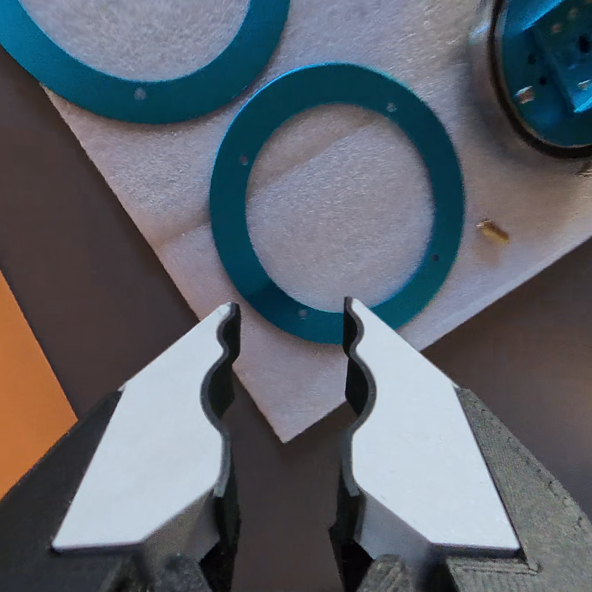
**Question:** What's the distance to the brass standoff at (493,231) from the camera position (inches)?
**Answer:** I'd say 8.0 inches.

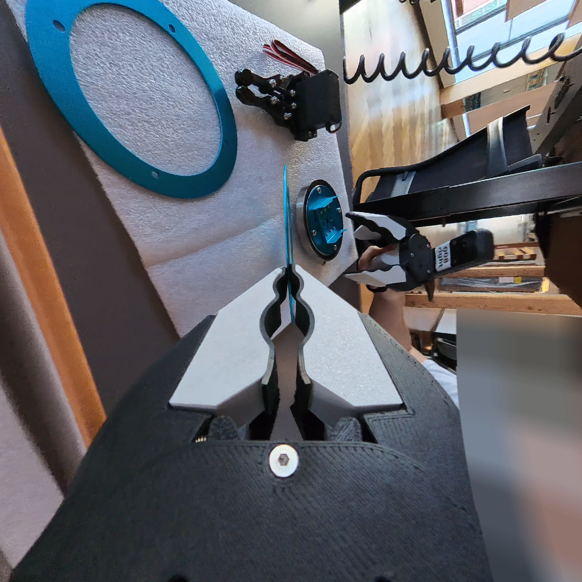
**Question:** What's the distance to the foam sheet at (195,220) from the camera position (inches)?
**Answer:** I'd say 7.0 inches.

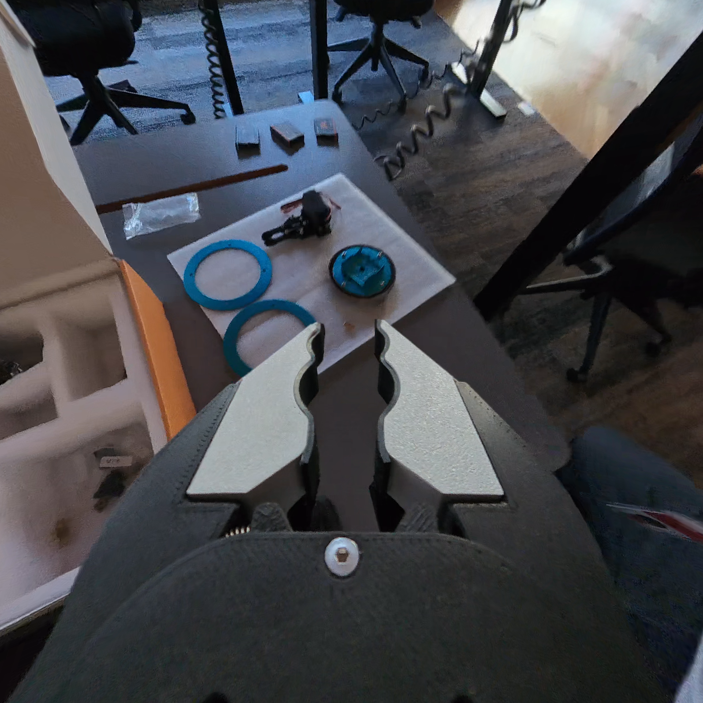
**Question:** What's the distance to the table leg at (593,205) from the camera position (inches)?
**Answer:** I'd say 22.8 inches.

